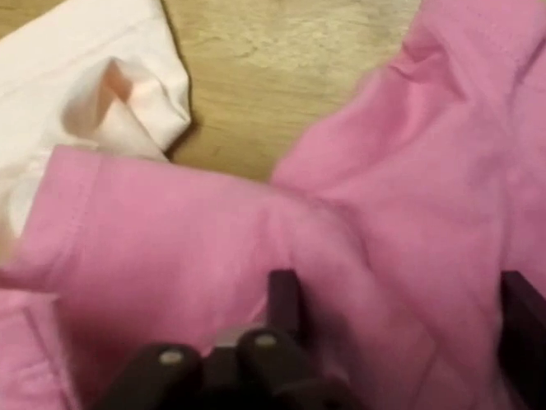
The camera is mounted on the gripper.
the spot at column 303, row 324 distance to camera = 16 centimeters
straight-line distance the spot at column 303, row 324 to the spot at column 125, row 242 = 6 centimeters
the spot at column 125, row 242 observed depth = 18 centimeters
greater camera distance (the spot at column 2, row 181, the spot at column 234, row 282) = The spot at column 2, row 181
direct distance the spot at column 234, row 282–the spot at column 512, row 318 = 7 centimeters
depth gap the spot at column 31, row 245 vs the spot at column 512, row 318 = 3 centimeters
